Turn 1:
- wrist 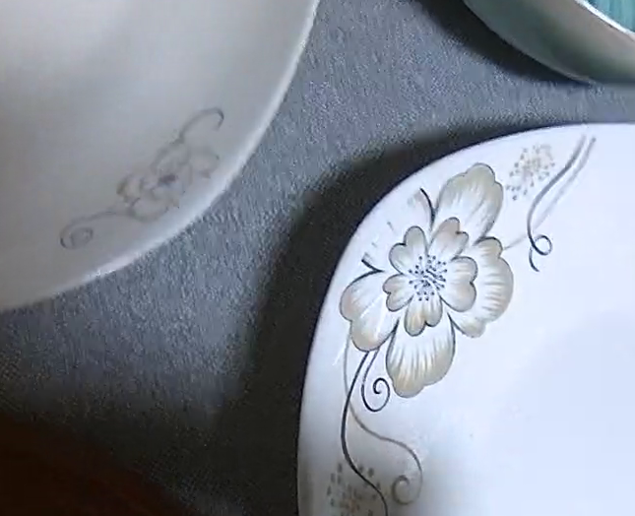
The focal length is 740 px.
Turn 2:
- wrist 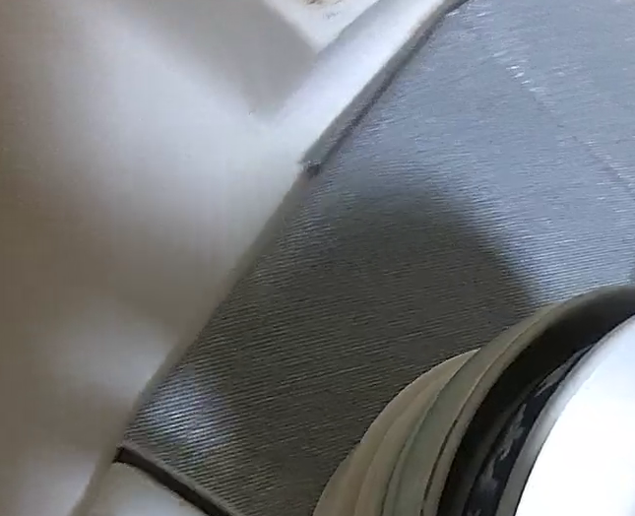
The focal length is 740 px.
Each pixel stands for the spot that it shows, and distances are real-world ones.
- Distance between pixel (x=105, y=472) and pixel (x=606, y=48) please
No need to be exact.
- Best guess: 10 inches.
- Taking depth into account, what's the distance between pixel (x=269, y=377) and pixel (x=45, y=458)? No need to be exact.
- About 3 inches.
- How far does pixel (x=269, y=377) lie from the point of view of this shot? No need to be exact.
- Looks like 8 inches.
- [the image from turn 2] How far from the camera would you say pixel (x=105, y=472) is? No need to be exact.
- The depth is 8 inches.
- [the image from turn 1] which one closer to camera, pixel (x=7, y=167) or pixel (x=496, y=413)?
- Pixel (x=7, y=167) is nearer the lens.
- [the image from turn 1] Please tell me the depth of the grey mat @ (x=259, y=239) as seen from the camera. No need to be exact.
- Estimated at 6 inches.
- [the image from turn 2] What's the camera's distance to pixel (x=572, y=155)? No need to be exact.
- Its depth is about 11 inches.
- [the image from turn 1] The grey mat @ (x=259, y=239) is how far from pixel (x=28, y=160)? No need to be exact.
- Just about 2 inches.
